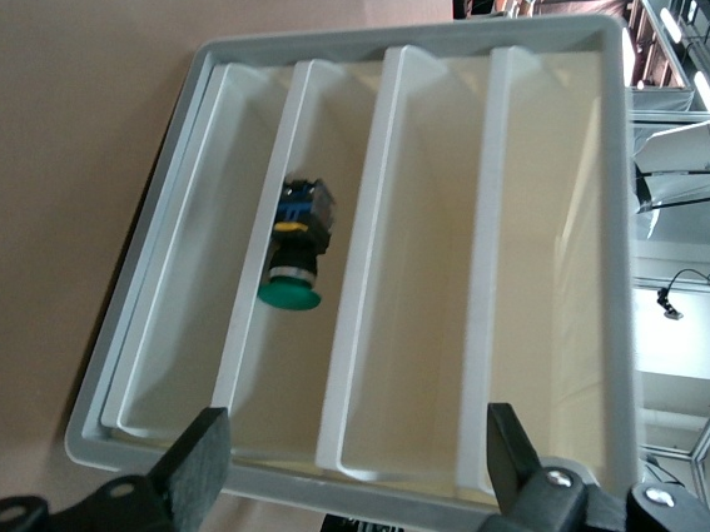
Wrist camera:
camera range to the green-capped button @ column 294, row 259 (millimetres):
289
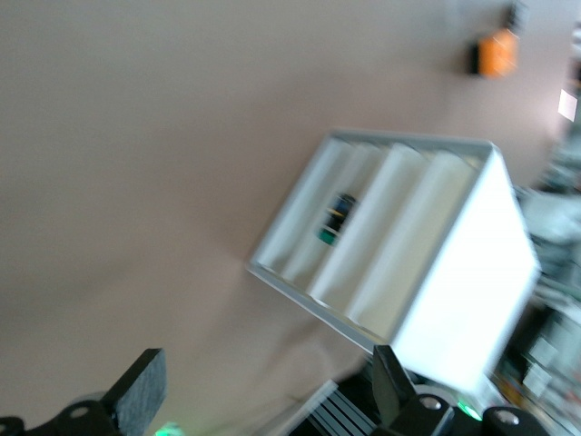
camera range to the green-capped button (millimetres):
538
